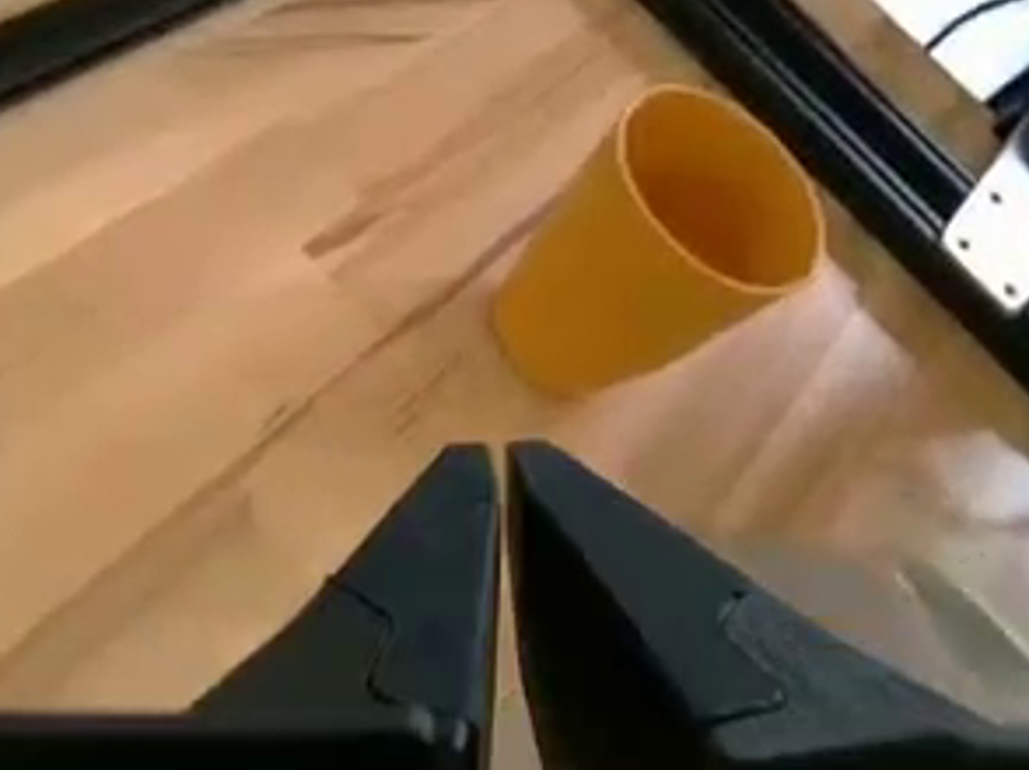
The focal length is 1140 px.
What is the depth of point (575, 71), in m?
0.524
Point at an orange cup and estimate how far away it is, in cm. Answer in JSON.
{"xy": [663, 239], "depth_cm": 33.5}
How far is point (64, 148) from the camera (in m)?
0.384
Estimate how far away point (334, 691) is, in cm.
6.1
